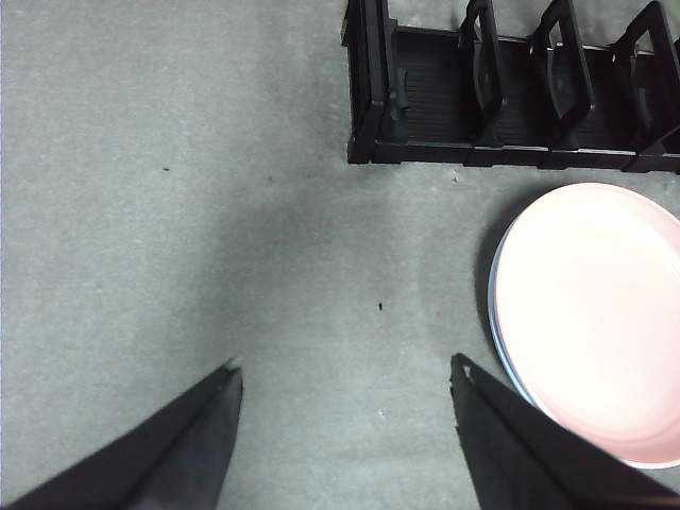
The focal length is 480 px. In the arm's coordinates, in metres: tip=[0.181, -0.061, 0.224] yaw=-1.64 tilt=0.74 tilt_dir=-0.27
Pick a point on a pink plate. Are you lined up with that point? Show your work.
Pink plate: at (594, 320)
Going straight down, the gripper lands at: (294, 412)
Offset right in the picture ≈ 0.223 m
Offset up in the picture ≈ 0.068 m
Picture right, in the arm's axes = (cos(yaw), sin(yaw)) = (cos(-1.64), sin(-1.64)) = (-0.069, -0.998)
Picture up, in the arm's axes = (-sin(yaw), cos(yaw)) = (0.998, -0.069)
Move = offset right × picture right + offset up × picture up = 0.223 × (-0.069, -0.998) + 0.068 × (0.998, -0.069) = (0.052, -0.227) m
New position = tip + move = (0.181, -0.061) + (0.052, -0.227) = (0.233, -0.288) m
Distance to move = √(0.052² + (-0.227)²) = 0.233 m
Lined up (within 0.02 m)? 0.233 ≥ 0.02, so no
